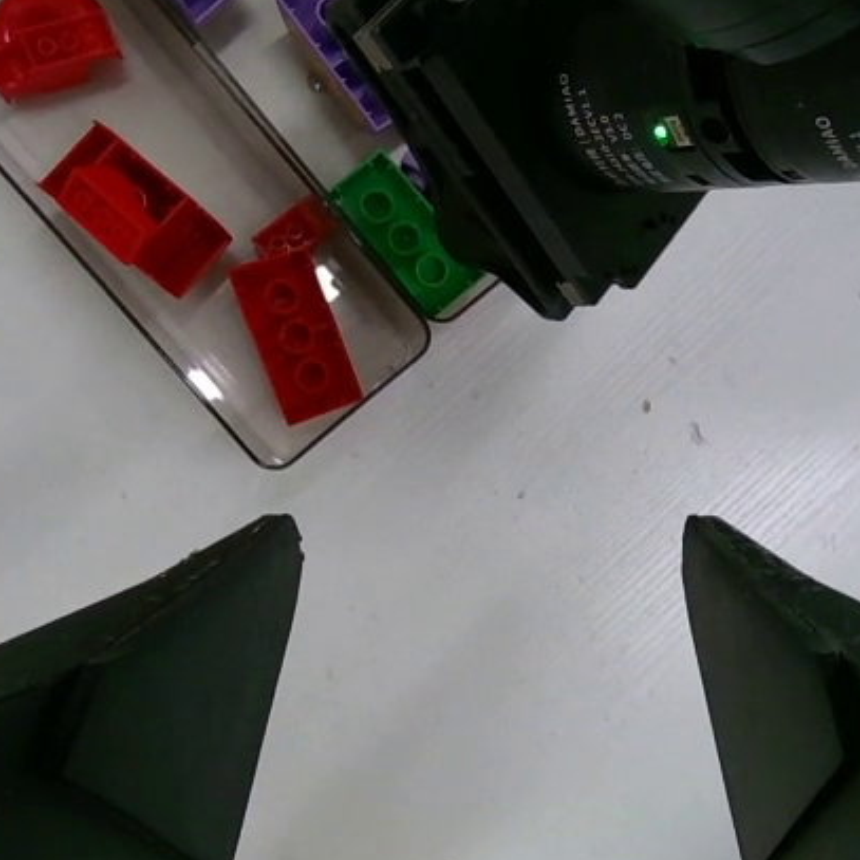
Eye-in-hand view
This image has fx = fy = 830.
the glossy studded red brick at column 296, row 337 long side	6 cm.
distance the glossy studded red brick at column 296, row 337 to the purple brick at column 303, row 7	13 cm.
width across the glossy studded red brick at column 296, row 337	3 cm.
